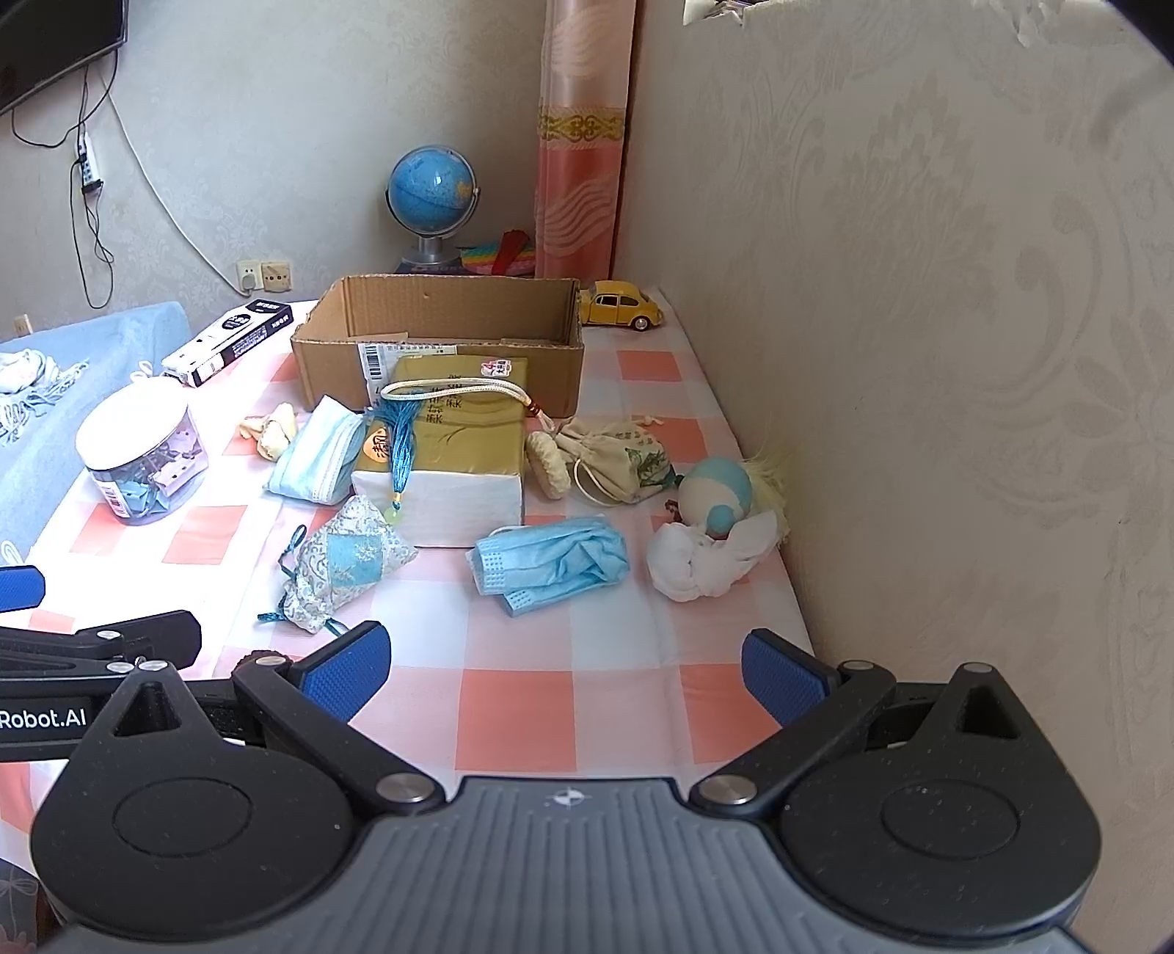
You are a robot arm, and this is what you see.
The yellow toy car remains still. In the picture, must the beige drawstring bag near 621,458 travel down or up to get to it? Up
With respect to the camera, is the yellow toy car moved farther or closer when it's brought to the crumpled blue mask? Closer
Do you think the crumpled blue mask is too wide for the gripper fingers if they open to 0.06 metres? No
Given the yellow toy car, is the crumpled blue mask down or up from it in the picture? Down
Assuming the yellow toy car stays put, should the white doll be carried down or up in the picture to reach it? Up
Is the yellow toy car a place that the beige drawstring bag near 621,458 reaches by moving closer to the camera or farther from the camera? Farther
If the robot picked up the white doll and set it down at the yellow toy car, would the object move farther from the camera or closer to the camera? Farther
